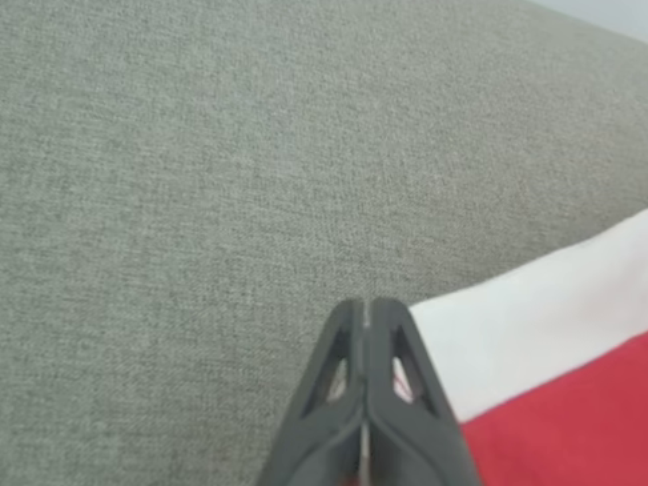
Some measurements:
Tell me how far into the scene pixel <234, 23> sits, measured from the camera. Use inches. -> 8.8 inches
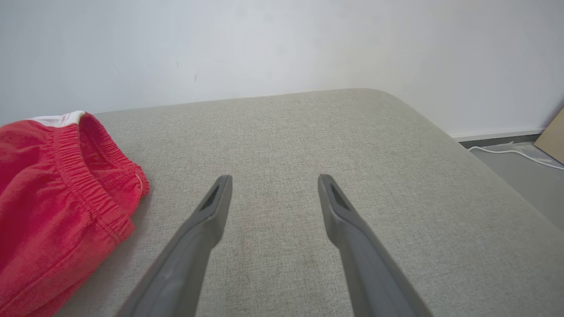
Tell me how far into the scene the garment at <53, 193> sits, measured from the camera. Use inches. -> 5.3 inches
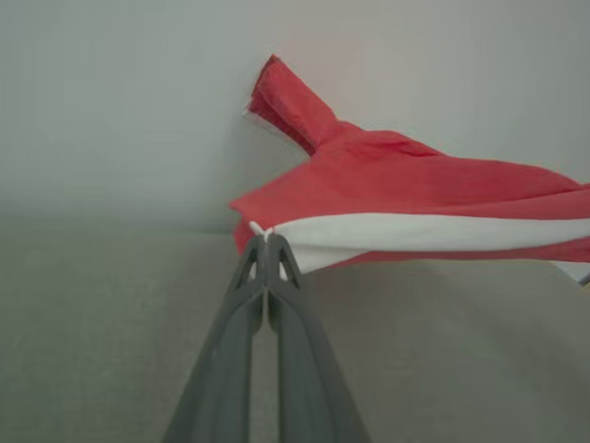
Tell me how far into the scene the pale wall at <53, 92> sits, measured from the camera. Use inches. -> 10.2 inches
